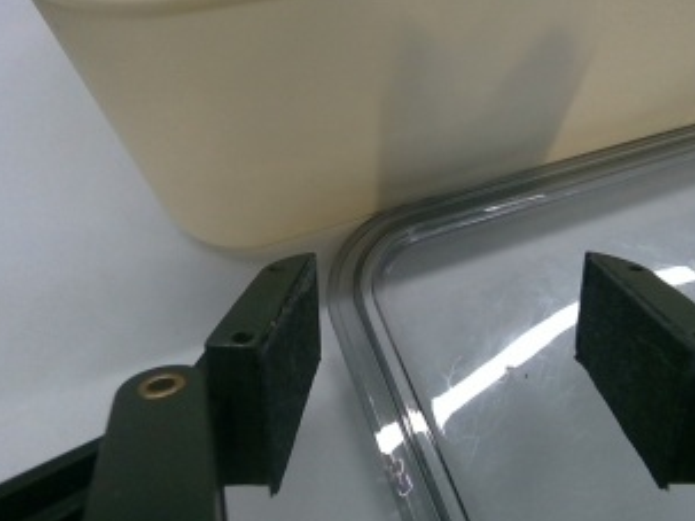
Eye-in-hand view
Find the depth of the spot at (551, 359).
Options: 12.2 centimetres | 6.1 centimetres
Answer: 12.2 centimetres
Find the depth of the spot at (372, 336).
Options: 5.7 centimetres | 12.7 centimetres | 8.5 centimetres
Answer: 12.7 centimetres
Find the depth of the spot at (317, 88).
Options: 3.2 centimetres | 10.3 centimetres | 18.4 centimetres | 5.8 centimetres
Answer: 10.3 centimetres
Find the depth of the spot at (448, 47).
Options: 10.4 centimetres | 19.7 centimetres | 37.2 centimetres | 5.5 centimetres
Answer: 10.4 centimetres
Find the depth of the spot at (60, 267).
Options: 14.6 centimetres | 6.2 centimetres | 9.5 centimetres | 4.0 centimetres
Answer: 14.6 centimetres
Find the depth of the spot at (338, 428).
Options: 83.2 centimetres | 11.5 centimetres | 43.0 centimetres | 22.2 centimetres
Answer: 11.5 centimetres
